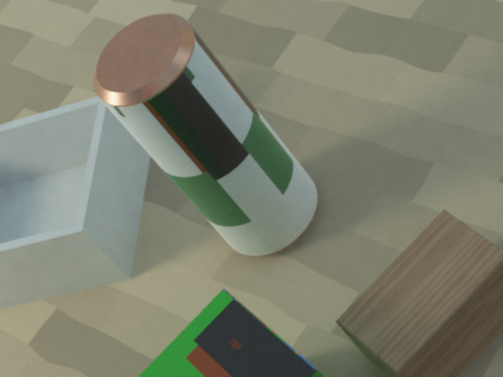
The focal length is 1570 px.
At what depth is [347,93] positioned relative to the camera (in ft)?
2.712

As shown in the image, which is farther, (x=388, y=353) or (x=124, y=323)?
(x=124, y=323)

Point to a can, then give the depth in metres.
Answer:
(205,133), 0.716 metres

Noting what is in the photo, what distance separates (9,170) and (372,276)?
0.257 m

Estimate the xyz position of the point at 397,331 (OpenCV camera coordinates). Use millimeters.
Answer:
(63, 62, 675)

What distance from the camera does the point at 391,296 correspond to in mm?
687

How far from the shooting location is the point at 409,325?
673mm

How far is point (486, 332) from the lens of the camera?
685 mm

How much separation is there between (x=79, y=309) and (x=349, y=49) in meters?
0.200

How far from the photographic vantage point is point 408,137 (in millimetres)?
787

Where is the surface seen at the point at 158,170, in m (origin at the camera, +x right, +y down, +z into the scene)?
(-0.051, -0.010, 0.864)

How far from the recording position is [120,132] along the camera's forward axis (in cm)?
85.0

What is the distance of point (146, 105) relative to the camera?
696 mm

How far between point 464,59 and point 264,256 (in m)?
0.143

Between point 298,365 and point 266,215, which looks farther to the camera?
point 266,215

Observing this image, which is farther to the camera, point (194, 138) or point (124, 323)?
point (124, 323)

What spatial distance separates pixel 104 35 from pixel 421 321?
14.30 inches

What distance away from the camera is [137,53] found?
70.9 centimetres
